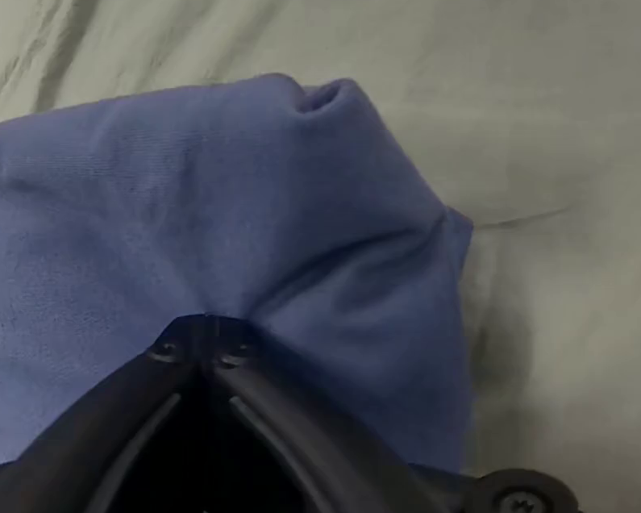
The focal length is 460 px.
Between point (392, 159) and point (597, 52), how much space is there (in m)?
0.054

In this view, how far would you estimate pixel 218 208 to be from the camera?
0.270 feet

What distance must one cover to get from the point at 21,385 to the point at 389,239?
9.7cm

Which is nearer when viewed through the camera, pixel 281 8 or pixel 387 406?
pixel 387 406

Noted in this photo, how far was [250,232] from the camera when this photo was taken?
8.2 cm

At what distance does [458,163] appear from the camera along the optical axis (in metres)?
0.101

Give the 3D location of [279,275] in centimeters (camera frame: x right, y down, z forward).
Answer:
(-0.7, 0.3, 8.4)

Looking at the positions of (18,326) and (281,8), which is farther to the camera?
(281,8)

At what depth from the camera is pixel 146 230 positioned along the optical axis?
0.089 metres

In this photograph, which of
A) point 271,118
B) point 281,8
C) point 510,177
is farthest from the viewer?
point 281,8

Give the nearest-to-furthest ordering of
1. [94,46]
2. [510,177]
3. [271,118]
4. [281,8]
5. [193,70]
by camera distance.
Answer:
[271,118]
[510,177]
[281,8]
[193,70]
[94,46]

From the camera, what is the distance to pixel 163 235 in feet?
0.289

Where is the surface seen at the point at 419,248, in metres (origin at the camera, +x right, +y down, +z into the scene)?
(0.018, -0.001, 0.083)

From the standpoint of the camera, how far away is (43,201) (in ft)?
0.305

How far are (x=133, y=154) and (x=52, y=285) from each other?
0.040 m

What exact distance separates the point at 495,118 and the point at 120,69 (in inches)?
6.79

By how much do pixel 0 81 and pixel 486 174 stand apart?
1.355 feet

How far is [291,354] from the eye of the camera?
0.085 m

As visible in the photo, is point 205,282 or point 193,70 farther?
point 193,70

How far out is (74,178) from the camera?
3.48 inches

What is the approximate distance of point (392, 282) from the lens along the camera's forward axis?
0.270 feet

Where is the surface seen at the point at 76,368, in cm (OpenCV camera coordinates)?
(-5.5, 2.9, 9.8)
